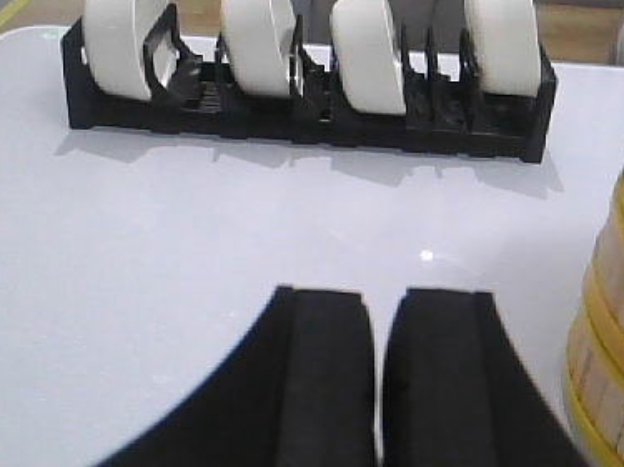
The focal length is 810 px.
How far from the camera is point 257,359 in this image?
0.10 meters

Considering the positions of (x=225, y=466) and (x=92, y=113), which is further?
(x=92, y=113)

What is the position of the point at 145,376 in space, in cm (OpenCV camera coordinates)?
(-9.2, 7.9, 47.3)

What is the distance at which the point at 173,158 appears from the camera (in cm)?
66.7

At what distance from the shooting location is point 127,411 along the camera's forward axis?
45.3cm

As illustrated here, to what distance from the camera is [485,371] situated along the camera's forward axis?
0.316 feet

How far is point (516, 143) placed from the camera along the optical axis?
68.3cm

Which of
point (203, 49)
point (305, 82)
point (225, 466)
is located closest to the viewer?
point (225, 466)

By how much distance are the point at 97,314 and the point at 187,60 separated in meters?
0.32

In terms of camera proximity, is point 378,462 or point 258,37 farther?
point 258,37

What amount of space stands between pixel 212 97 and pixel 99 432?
1.177 feet

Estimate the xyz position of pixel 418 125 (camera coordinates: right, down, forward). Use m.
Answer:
(0.091, -0.092, 0.686)

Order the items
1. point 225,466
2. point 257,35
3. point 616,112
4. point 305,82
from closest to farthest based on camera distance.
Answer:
1. point 225,466
2. point 257,35
3. point 305,82
4. point 616,112

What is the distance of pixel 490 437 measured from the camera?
0.278 ft

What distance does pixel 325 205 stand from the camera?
624 millimetres

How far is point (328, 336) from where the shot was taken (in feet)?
0.34

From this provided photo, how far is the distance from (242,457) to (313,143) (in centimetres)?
62.6

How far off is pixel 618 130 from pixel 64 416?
21.54 inches

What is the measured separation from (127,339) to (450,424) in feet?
1.41

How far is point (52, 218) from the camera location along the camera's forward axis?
59.5 centimetres

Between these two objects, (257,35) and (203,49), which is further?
(203,49)

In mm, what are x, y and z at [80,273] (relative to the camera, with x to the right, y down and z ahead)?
(-148, 25, 546)

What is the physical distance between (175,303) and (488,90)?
0.33 meters
